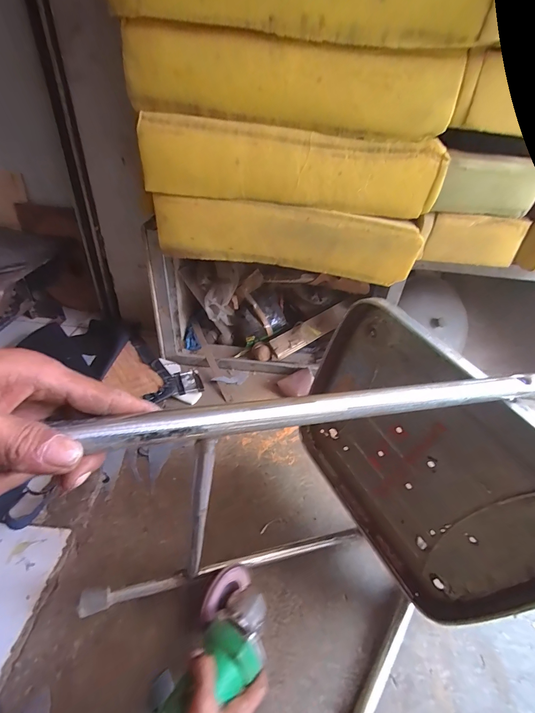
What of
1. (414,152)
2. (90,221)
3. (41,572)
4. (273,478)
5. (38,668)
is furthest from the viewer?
(90,221)

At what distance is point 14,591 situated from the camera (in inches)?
19.45

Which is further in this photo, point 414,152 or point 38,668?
point 414,152

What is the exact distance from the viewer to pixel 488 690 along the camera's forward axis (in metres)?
0.463

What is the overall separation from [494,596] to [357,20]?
2.703 feet

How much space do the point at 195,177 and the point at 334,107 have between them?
279 mm

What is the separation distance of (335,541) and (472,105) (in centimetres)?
75.9

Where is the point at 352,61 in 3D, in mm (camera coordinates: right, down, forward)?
(134, -464, 509)

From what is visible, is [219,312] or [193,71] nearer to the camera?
[193,71]

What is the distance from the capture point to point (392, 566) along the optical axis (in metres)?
0.551

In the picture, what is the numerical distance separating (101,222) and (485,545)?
41.14 inches

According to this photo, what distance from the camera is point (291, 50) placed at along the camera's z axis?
1.677 ft

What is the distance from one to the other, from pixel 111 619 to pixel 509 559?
1.820 ft

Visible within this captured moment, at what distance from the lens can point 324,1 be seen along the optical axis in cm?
47.7

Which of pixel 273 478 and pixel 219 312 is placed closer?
pixel 273 478

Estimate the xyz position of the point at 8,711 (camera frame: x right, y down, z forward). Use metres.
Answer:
(-0.327, 0.450, 0.411)

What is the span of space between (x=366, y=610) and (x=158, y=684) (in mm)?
320

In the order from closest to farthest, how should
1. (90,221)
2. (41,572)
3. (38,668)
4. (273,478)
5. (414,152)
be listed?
(38,668) → (41,572) → (414,152) → (273,478) → (90,221)

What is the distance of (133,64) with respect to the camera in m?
0.549

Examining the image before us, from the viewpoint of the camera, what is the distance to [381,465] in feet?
1.729

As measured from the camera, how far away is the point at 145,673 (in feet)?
1.462

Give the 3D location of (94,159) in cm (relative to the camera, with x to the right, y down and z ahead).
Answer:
(-42.7, -48.9, 80.3)

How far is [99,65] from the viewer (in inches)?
24.78
